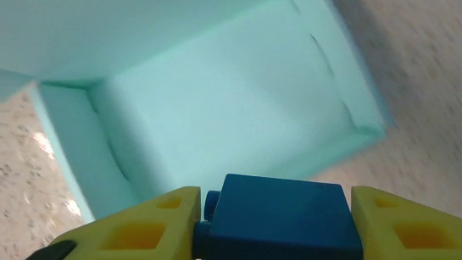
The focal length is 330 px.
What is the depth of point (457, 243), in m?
0.067
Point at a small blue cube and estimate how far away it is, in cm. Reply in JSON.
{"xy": [269, 229], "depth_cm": 7.5}
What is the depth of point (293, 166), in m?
0.202
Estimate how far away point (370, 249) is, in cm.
7.0
